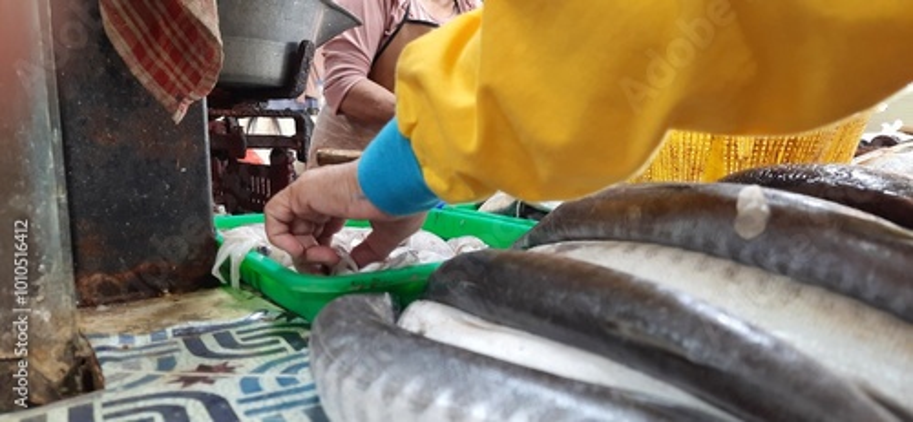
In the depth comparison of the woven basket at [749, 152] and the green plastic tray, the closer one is the green plastic tray.
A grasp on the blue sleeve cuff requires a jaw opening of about 3.0 inches.
